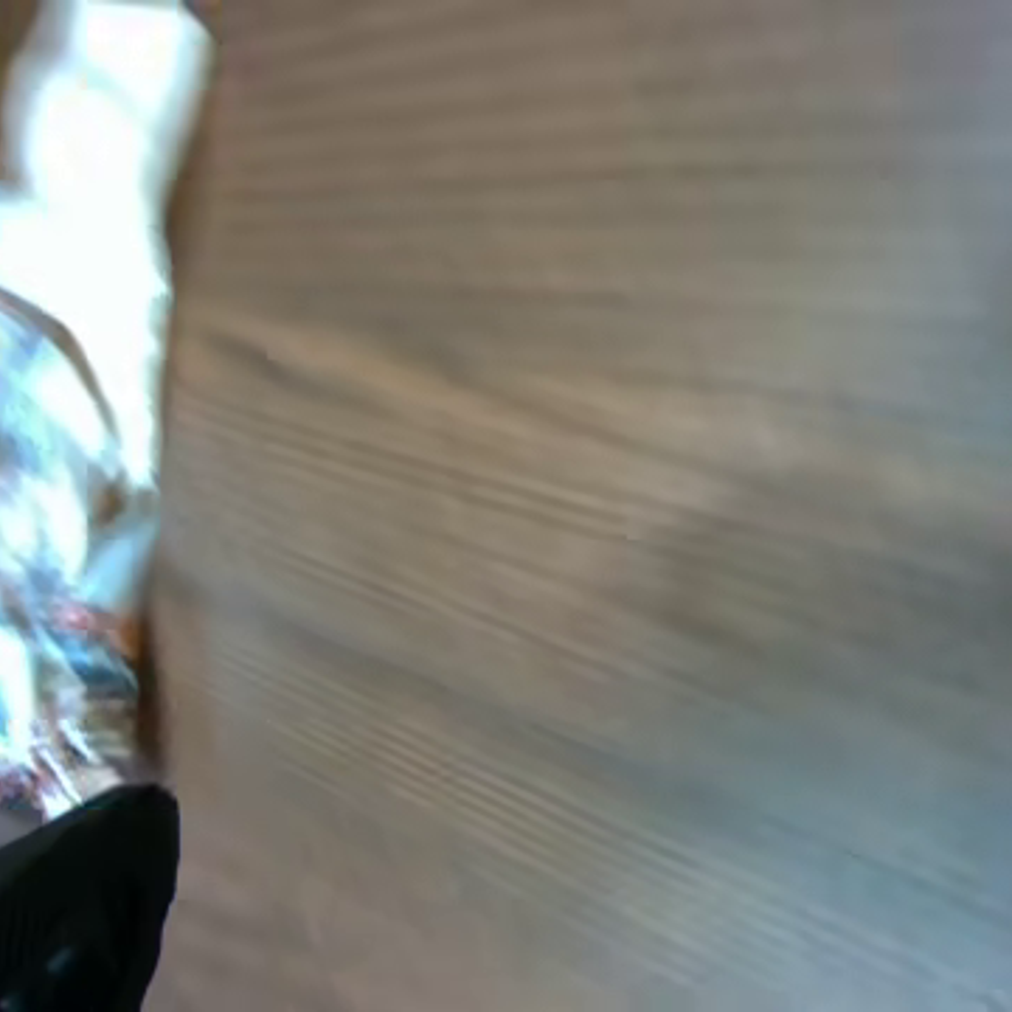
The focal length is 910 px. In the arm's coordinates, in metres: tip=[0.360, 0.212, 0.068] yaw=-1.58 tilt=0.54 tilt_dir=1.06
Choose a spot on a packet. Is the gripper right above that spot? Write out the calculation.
Packet: at (4, 108)
Going straight down, the gripper lands at: (818, 633)
Error right in the picture ≈ -0.205 m
Error up in the picture ≈ 0.107 m
Picture right, in the arm's axes = (cos(yaw), sin(yaw)) = (cos(-1.58), sin(-1.58)) = (-0.009, -1.000)
Picture up, in the arm's axes = (-sin(yaw), cos(yaw)) = (1.000, -0.009)
Move = error right × picture right + error up × picture up = -0.205 × (-0.009, -1.000) + 0.107 × (1.000, -0.009) = (0.109, 0.204) m
Target = tip + move = (0.360, 0.212) + (0.109, 0.204) = (0.469, 0.416) m
Length of the move = √(0.109² + 0.204²) = 0.231 m
Lined up (within 0.02 m)? 0.231 ≥ 0.02, so no
